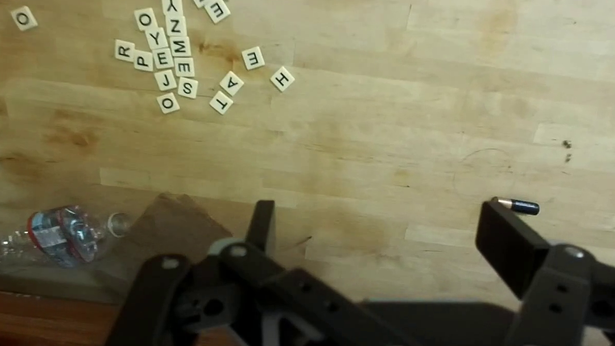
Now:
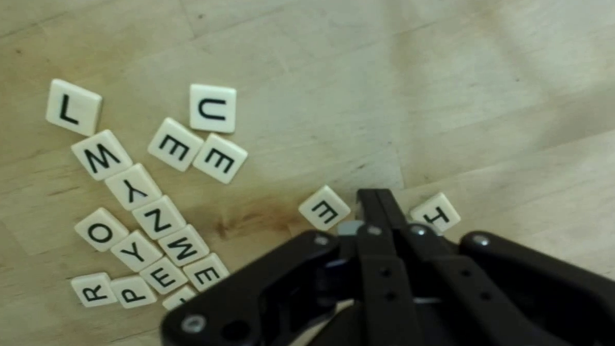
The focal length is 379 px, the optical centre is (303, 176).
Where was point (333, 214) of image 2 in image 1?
[255, 61]
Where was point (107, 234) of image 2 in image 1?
[148, 21]
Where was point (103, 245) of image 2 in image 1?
[143, 27]
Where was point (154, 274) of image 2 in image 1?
[159, 54]
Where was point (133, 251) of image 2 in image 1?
[155, 37]
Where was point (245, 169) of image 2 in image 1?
[226, 20]
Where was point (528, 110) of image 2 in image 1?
[355, 52]
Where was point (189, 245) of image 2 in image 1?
[183, 46]
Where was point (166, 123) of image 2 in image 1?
out of view
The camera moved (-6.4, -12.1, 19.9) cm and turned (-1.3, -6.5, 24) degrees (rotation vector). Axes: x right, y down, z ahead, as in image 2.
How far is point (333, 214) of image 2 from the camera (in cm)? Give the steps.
Match in image 1: (255, 61)
Lens distortion: small
With the camera's turn undone = (255, 61) rotated by (1.3, 6.5, -24) degrees = (253, 74)
Shift in y = 74 - 214 = -140 px
Pixels from centre = 74 - 176 = -102 px
Depth = (focal length * move down - pixels from centre * move ahead) / shift = (379 * (-12.1) - (-102) * 19.9) / (-140) = (-4585.9 - (-2029.8)) / (-140) = -2556.1 / (-140) = 18.3 cm
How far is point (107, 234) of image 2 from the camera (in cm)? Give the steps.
Match in image 1: (148, 21)
Lens distortion: small
With the camera's turn undone = (148, 21) rotated by (1.3, 6.5, -24) degrees = (146, 84)
Shift in y = 84 - 234 = -150 px
Pixels from centre = 84 - 176 = -92 px
Depth = (focal length * move down - pixels from centre * move ahead) / shift = (379 * (-12.1) - (-92) * 19.9) / (-150) = (-4585.9 - (-1830.8)) / (-150) = -2755.1 / (-150) = 18.4 cm
